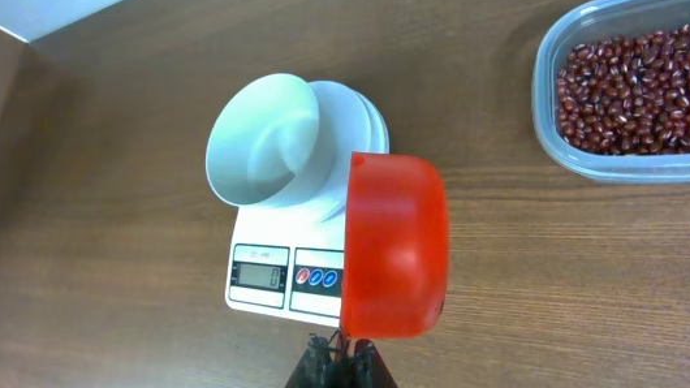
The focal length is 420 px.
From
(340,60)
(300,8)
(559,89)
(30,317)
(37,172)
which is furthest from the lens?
(37,172)

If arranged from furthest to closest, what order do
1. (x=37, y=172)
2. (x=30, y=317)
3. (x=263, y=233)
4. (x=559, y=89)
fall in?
1. (x=37, y=172)
2. (x=30, y=317)
3. (x=263, y=233)
4. (x=559, y=89)

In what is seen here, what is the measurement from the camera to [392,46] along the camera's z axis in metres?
0.432

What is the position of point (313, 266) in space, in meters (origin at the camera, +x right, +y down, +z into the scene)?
(-0.028, 0.063, 0.367)

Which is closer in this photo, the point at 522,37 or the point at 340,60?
the point at 522,37

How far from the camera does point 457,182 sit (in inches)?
13.77

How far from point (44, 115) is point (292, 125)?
25.03 inches

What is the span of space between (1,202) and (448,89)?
2.648ft

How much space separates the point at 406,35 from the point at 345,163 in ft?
0.527

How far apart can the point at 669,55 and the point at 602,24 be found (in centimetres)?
4.4

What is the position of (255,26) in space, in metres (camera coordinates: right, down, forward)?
(-0.116, -0.217, 0.553)

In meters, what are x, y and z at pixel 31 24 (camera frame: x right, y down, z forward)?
(-0.635, -0.344, 0.861)

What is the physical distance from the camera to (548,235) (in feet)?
0.994

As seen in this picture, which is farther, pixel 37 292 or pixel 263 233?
pixel 37 292

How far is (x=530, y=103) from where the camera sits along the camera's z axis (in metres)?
0.342

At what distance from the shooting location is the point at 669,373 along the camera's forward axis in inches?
9.67

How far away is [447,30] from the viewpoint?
40.6 cm

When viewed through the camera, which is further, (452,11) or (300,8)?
(300,8)

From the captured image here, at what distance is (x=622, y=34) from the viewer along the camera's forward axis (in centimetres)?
27.3

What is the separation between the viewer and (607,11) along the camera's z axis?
0.263 metres

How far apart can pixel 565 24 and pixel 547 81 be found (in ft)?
0.136

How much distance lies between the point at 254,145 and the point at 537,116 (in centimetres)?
25.5

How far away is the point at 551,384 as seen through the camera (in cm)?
27.3
